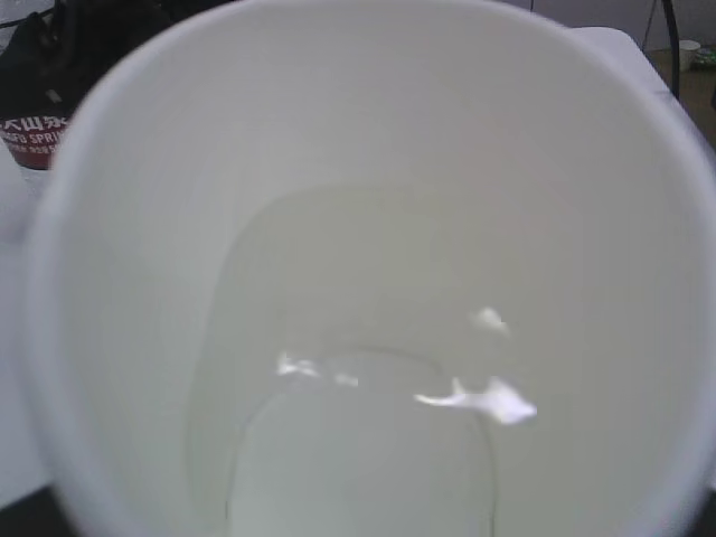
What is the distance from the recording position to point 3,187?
1.342 feet

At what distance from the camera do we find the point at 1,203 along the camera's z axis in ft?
1.297

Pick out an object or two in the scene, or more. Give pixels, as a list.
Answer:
- water [359, 448]

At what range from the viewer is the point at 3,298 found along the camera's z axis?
1.076ft

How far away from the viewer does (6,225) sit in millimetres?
377
